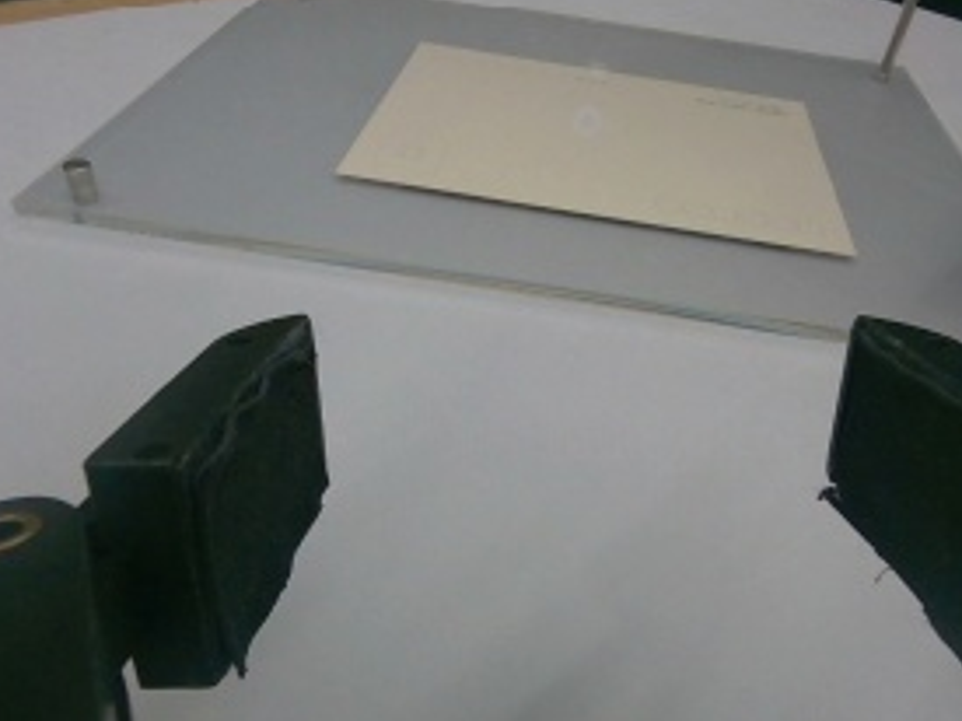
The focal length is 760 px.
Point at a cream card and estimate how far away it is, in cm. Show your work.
Location: (613, 145)
Edge pixels: (378, 108), (831, 181)
Apparent size = sqrt((831 - 378)^2 + (181 - 108)^2) = 459 px
Real size ≈ 18.7 cm
Distance = focal length * real size / apparent size = 760 * 18.7 / 459 = 31.0 cm
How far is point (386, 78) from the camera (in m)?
0.334
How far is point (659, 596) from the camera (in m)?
0.158
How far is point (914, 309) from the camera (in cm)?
24.6
